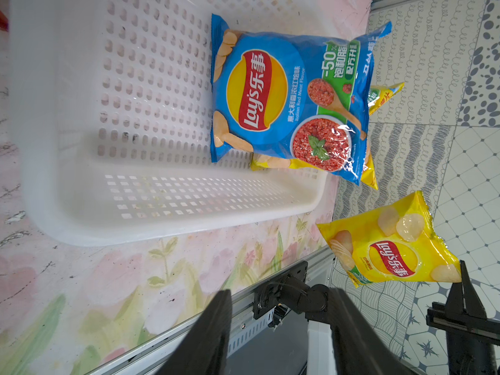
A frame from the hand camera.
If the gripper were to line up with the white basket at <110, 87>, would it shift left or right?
Left.
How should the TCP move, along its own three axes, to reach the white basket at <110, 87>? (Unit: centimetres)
The TCP reaches the white basket at <110, 87> after a tool-frame translation of 17.0 centimetres left, 7.2 centimetres up and 16.5 centimetres forward.
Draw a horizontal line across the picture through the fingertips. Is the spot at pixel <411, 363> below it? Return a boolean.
True.
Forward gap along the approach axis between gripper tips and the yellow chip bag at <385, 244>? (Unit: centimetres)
The yellow chip bag at <385, 244> is 19.3 centimetres ahead.
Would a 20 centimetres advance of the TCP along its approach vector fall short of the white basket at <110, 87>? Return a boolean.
false
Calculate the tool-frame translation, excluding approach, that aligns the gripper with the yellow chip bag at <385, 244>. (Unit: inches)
The in-plane displacement from the gripper axis to the yellow chip bag at <385, 244> amounts to 6.5 inches right and 5.6 inches down.
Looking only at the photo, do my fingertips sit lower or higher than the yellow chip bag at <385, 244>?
The fingertips are lower in the photo.
